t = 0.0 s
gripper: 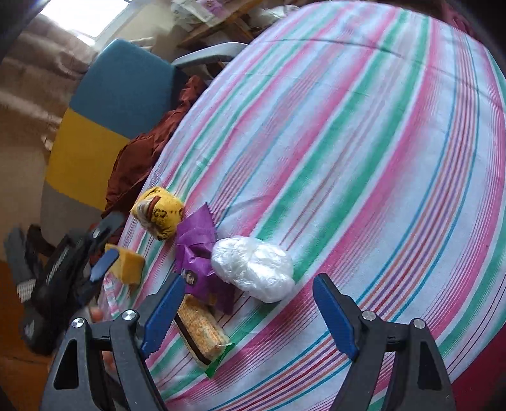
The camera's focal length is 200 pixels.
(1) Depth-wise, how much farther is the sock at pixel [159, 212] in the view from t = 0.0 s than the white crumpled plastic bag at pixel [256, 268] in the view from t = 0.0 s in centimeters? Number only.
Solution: 8.5
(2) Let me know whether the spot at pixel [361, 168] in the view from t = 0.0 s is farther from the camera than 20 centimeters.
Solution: no
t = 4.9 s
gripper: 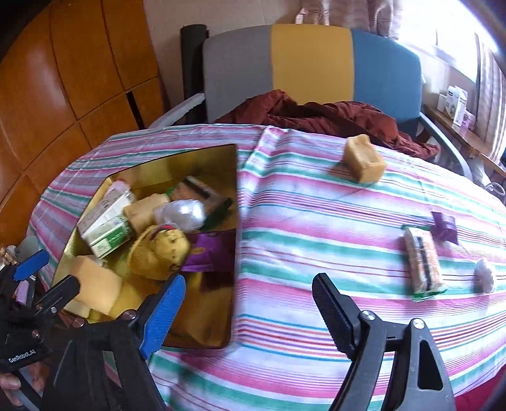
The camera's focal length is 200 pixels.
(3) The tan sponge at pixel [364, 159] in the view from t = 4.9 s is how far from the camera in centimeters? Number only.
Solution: 27.6
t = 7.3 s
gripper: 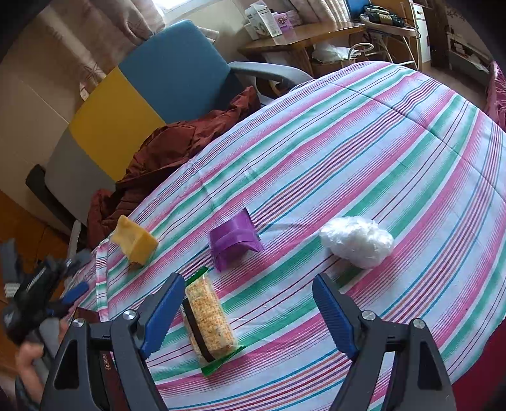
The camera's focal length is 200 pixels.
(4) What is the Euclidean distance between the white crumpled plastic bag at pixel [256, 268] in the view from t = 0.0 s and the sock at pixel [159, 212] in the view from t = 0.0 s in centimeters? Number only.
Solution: 14.8
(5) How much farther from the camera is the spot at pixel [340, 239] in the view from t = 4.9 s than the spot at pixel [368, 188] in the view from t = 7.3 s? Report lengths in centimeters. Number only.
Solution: 3.0
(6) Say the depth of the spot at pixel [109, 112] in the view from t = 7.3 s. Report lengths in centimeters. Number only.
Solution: 61.4
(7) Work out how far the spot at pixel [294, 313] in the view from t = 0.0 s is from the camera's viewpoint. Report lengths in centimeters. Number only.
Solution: 13.3
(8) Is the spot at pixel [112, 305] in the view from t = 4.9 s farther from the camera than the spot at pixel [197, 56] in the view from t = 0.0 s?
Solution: no
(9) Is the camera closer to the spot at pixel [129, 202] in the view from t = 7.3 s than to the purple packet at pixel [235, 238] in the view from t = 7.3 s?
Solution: no
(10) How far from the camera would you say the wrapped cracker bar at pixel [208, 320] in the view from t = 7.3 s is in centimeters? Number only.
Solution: 17.0
